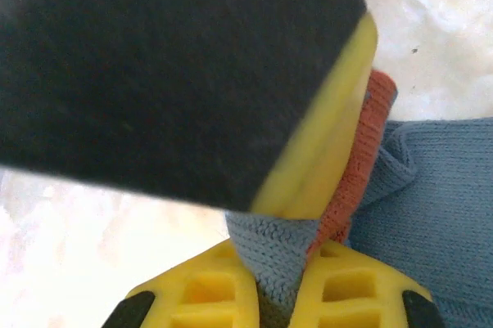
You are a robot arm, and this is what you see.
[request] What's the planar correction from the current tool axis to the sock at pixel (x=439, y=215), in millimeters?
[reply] right 53 millimetres / up 9 millimetres
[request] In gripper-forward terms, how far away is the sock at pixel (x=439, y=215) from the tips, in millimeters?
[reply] 7 millimetres
